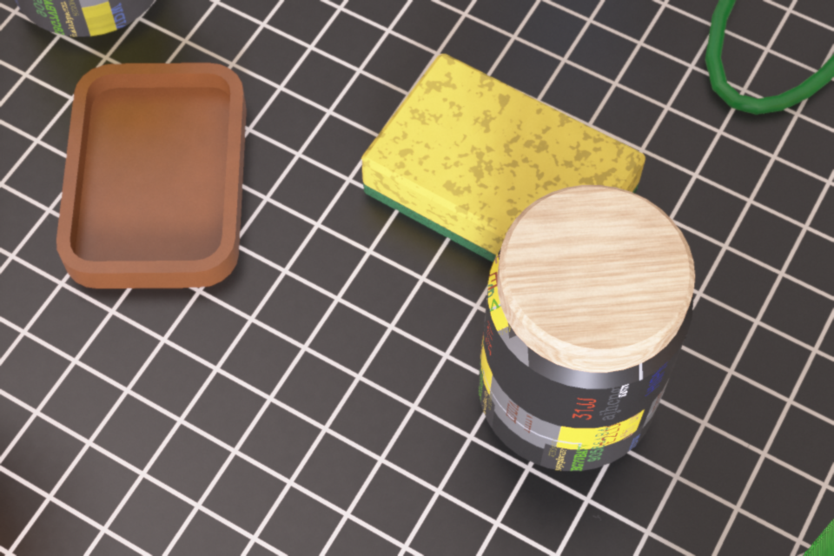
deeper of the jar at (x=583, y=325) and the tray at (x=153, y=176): tray
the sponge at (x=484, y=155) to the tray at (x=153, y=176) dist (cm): 13.6
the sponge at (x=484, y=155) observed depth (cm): 55.8
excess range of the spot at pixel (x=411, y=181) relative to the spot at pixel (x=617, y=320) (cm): 11.3
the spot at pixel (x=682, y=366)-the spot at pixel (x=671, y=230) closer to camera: spot at pixel (x=671, y=230)
